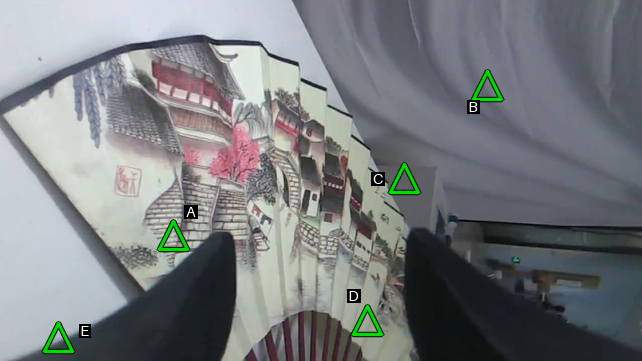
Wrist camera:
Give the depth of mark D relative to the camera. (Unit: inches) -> 21.5 inches
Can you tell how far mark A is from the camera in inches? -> 9.8 inches
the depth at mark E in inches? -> 7.5 inches
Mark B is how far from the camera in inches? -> 61.1 inches
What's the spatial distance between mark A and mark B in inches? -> 58.7 inches
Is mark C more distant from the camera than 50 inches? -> yes
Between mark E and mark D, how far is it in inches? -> 16.2 inches
